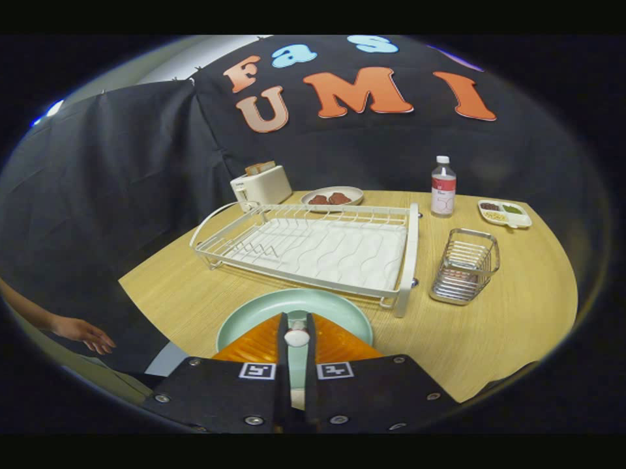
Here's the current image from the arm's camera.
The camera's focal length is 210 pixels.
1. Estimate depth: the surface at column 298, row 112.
71.9 centimetres
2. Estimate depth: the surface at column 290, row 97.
69.0 centimetres
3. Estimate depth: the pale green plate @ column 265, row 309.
29.4 centimetres
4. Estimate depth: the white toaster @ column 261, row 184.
66.2 centimetres
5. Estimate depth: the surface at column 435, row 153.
57.7 centimetres
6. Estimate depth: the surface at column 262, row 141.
86.0 centimetres
